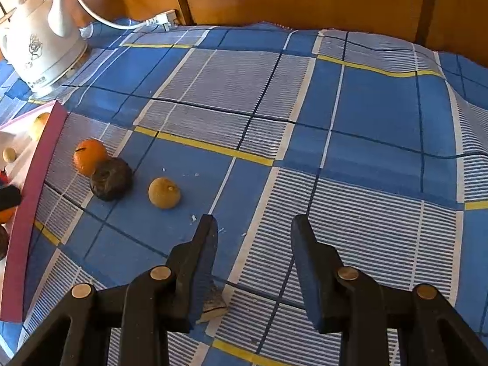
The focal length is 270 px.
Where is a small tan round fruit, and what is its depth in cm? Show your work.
Position in the image: (165, 195)
Edges: (149, 186), (179, 201)
Span in pixels = √((179 - 149)² + (201 - 186)²) = 34 px
Actual span ≈ 2.9 cm
Depth = focal length × actual span / span in pixels = 270 × 2.9 / 34 = 23.0 cm
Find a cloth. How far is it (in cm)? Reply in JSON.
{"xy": [433, 167], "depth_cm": 20.8}
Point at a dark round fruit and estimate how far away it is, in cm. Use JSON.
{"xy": [112, 179], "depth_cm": 22.7}
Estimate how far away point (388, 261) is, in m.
0.173
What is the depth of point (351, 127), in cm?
24.8
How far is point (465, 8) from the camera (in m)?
0.245
